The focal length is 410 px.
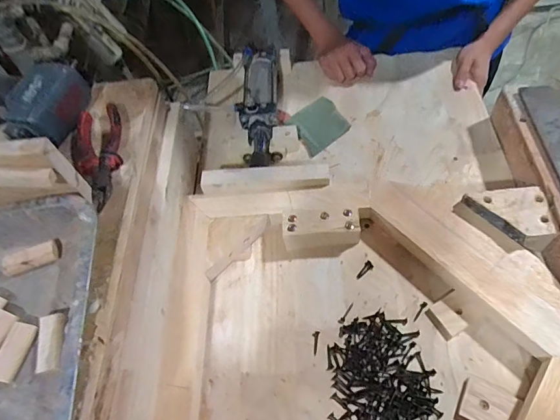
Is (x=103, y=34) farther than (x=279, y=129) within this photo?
Yes

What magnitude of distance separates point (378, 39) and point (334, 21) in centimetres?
9.3

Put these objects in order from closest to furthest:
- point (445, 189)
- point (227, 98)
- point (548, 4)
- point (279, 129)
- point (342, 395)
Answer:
point (342, 395), point (445, 189), point (279, 129), point (227, 98), point (548, 4)

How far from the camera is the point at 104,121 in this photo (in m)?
0.563

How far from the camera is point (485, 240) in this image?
1.692ft

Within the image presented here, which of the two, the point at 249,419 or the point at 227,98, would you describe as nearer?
the point at 249,419

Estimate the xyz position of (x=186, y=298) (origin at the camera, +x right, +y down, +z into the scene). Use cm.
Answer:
(-11.9, 11.3, 53.7)

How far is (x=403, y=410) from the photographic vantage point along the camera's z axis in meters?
0.464

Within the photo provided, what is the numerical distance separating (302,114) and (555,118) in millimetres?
388

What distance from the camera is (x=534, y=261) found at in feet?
1.612

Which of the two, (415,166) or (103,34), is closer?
(415,166)

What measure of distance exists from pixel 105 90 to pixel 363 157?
0.394 meters

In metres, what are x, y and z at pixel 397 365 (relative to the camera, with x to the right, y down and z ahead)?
(0.143, 0.190, 0.493)

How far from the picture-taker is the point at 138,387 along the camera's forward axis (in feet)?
1.467

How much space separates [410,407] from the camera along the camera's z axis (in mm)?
466

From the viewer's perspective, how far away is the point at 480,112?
0.677 meters

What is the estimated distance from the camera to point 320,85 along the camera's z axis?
2.497 ft

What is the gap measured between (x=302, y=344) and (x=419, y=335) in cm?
14.7

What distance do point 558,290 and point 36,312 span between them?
576 millimetres

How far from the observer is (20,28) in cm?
96.1

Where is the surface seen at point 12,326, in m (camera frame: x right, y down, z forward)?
(-0.248, 0.108, 0.404)

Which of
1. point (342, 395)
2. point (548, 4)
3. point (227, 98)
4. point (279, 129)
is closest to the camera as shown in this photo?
point (342, 395)

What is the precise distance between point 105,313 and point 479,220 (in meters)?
0.459
